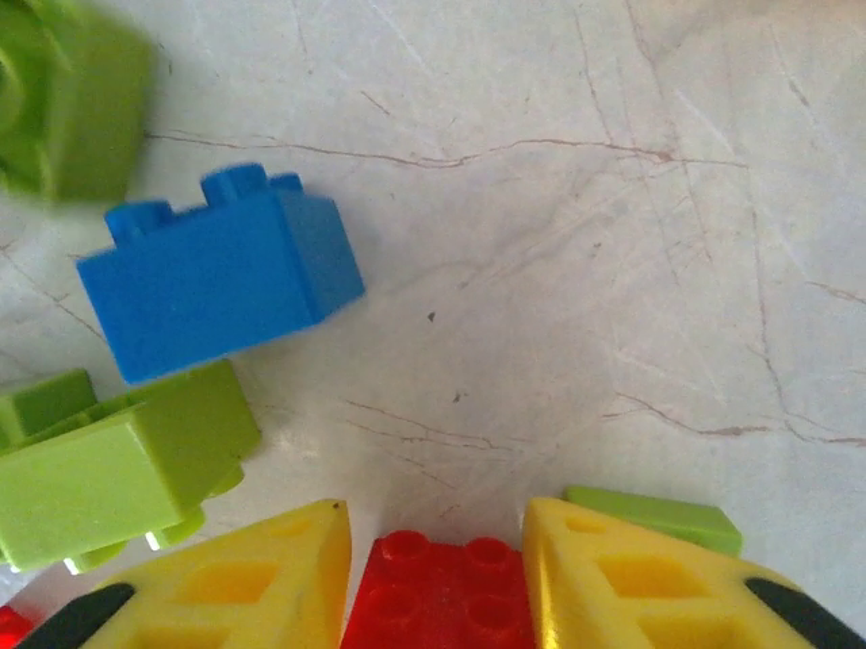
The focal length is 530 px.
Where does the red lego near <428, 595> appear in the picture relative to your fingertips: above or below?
below
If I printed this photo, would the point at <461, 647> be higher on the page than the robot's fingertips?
no
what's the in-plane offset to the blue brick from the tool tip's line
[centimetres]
2.8 to the left, 4.7 up
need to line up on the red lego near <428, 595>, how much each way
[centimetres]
0.1 to the left, 0.7 down
